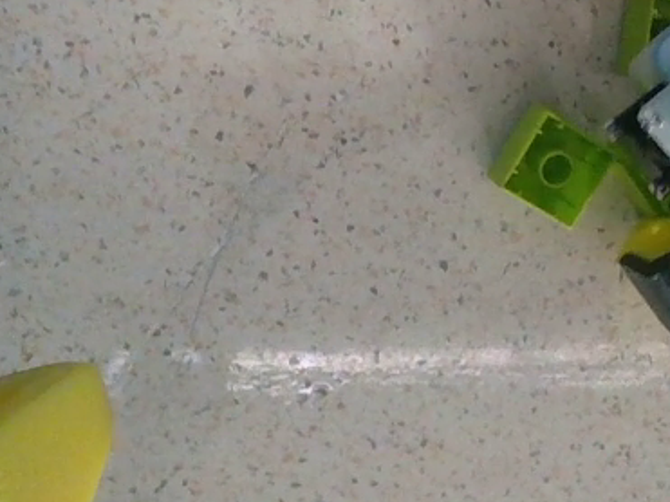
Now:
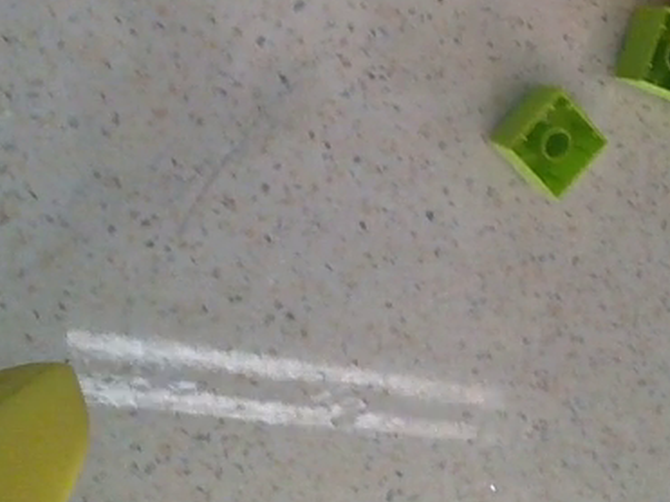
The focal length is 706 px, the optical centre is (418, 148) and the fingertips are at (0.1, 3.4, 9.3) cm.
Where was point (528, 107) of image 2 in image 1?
[518, 136]
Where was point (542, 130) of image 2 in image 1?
[536, 157]
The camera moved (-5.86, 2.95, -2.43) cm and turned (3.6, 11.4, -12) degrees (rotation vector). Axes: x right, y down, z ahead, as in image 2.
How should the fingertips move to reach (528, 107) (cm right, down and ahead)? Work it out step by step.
Match in image 1: (518, 136)
Lens distortion: small
Without the rotation = (518, 136) rotated by (-3.6, -11.4, 12) degrees = (374, 186)
Shift in x = 374 − 528 = -154 px
Pixels from centre = 374 − 418 = -44 px
Depth = (focal length × move right − pixels from centre × move ahead) / shift = (706 × (-5.86) − (-44) × (-2.43)) / (-154) = (-4137.16 − 106.92) / (-154) = -4244.08 / (-154) = 27.6 cm
Right of the camera = (x − centre x) × depth / focal length = (528 − 418) × 27.6 / 706 = 4.3 cm
Down from the camera = (y − centre y) × depth / focal length = (107 − 148) × 27.6 / 706 = -1.6 cm
Offset = (right, down, depth) − fingertips = (4.3, -1.6, 27.6) − (0.1, 3.4, 9.3) = (4.2, -5.0, 18.3) cm
Would the fingertips close on that exact spot? no
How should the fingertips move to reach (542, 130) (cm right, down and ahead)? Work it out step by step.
Match in image 1: (536, 157)
Lens distortion: small
Without the rotation = (536, 157) rotated by (-3.6, -11.4, 12) degrees = (387, 210)
Shift in x = 387 − 542 = -155 px
Pixels from centre = 387 − 418 = -31 px
Depth = (focal length × move right − pixels from centre × move ahead) / shift = (706 × (-5.86) − (-31) × (-2.43)) / (-155) = (-4137.16 − 75.33) / (-155) = -4212.49 / (-155) = 27.2 cm
Right of the camera = (x − centre x) × depth / focal length = (542 − 418) × 27.2 / 706 = 4.8 cm
Down from the camera = (y − centre y) × depth / focal length = (130 − 148) × 27.2 / 706 = -0.7 cm
Offset = (right, down, depth) − fingertips = (4.8, -0.7, 27.2) − (0.1, 3.4, 9.3) = (4.7, -4.1, 17.9) cm
Would the fingertips close on that exact spot? no
